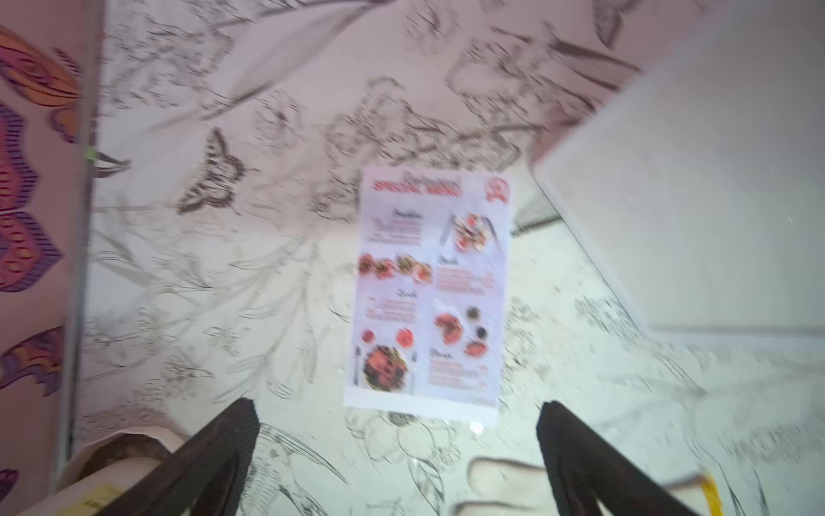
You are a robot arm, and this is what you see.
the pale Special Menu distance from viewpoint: 0.263 m.
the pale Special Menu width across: 0.135 m.
